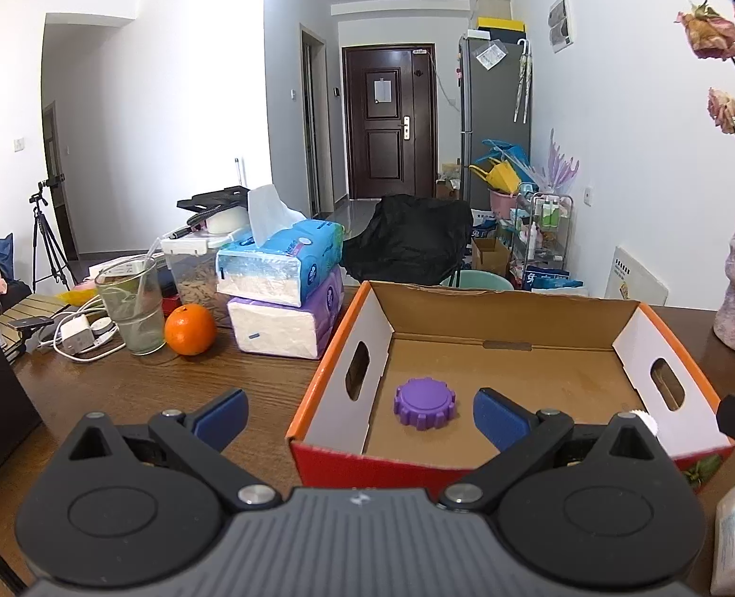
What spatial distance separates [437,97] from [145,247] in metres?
3.718

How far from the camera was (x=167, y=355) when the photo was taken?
378 millimetres

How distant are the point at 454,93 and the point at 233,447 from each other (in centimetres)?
448.5

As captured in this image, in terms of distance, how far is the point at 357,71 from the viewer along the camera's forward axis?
3.816 m

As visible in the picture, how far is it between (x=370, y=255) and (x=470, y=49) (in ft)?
6.575

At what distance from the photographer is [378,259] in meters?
1.580

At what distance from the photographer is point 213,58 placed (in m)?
2.058

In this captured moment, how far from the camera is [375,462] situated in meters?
0.173

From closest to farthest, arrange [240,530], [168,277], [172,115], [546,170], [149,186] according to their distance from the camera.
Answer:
1. [240,530]
2. [168,277]
3. [546,170]
4. [172,115]
5. [149,186]

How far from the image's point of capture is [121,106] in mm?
2305

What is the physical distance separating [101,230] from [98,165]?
2.394 ft

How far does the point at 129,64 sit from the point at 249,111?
4.782 ft

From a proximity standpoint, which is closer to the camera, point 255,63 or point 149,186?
point 255,63

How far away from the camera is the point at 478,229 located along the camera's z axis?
8.293 feet

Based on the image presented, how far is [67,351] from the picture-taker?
353mm

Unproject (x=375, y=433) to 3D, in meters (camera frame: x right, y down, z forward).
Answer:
(0.007, 0.110, 0.275)

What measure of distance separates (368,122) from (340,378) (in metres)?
4.493

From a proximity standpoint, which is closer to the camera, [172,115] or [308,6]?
[172,115]

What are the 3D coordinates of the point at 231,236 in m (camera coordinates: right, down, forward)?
(-0.153, -0.071, 0.378)

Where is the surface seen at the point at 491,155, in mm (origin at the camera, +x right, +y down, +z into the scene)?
(885, -1021, 2273)

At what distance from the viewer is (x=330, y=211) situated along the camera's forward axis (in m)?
3.824

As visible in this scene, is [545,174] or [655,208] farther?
[545,174]

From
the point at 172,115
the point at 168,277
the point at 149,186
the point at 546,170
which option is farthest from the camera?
the point at 149,186
